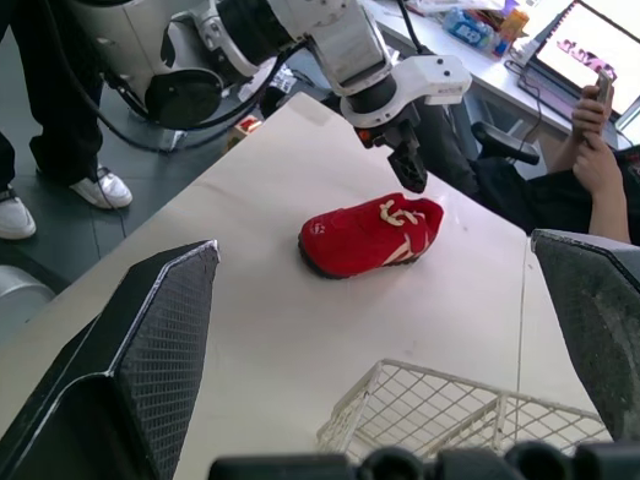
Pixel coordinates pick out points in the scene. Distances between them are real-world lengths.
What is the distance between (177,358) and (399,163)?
1.378ft

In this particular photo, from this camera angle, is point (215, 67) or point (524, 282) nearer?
point (215, 67)

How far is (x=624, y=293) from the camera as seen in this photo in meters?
0.069

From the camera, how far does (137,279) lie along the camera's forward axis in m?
0.079

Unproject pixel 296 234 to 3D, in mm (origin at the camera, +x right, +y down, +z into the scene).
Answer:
(-24, -6, 485)

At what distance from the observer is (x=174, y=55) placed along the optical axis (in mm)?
364

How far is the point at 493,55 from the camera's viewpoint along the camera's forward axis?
1354 millimetres

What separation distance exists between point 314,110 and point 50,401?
25.03 inches

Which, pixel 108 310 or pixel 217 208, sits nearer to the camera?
pixel 108 310

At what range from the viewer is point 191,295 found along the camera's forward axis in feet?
0.294

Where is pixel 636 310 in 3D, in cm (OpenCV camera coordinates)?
(4.6, 1.0, 6.6)

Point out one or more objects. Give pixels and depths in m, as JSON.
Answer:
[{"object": "open laptop", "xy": [596, 44], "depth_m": 1.441}]

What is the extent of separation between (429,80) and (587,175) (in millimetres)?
649

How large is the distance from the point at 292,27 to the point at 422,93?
13.3cm

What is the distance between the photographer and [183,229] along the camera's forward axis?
425 millimetres

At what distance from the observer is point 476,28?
130.8 centimetres

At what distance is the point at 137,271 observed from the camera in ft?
0.266

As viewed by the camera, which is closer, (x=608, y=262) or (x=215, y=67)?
(x=608, y=262)
